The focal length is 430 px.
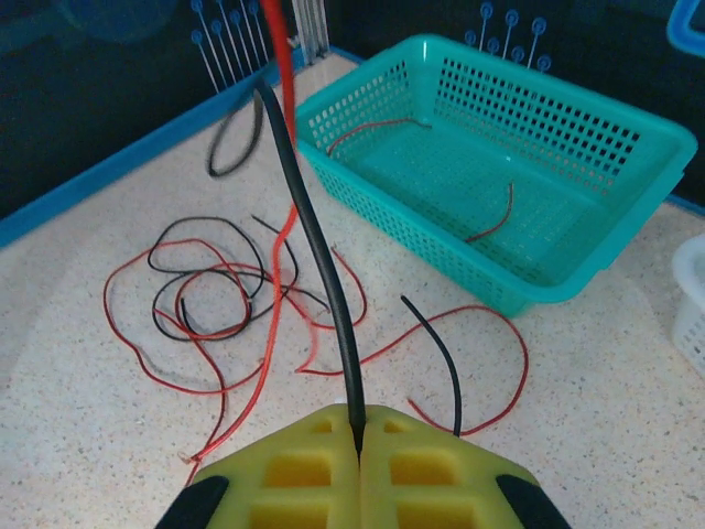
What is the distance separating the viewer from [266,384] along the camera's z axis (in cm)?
40.8

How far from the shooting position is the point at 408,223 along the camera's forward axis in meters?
0.377

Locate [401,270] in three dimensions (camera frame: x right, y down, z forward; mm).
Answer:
(51, 2, 470)

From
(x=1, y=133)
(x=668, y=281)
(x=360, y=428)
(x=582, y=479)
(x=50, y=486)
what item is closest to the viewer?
(x=360, y=428)

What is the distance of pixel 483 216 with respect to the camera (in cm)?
49.8

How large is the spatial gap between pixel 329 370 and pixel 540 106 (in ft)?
1.230

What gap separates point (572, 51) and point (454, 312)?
33.9 cm

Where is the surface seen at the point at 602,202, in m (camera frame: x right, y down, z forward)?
(0.280, -0.075, 0.484)

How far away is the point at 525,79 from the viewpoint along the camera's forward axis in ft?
1.587

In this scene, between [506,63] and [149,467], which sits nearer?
[149,467]

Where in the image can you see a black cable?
[320, 254]

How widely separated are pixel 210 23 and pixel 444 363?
0.610 m

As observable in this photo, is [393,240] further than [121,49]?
No

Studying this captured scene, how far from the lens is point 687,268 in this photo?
320 millimetres

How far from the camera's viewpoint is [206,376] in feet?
1.373

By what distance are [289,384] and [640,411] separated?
308 mm

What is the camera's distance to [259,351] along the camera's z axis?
1.409 ft

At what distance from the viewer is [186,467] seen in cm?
37.0
